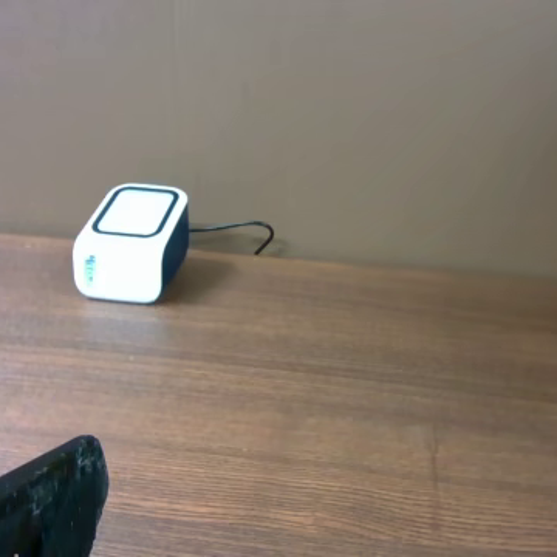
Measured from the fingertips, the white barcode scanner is 450 mm away.
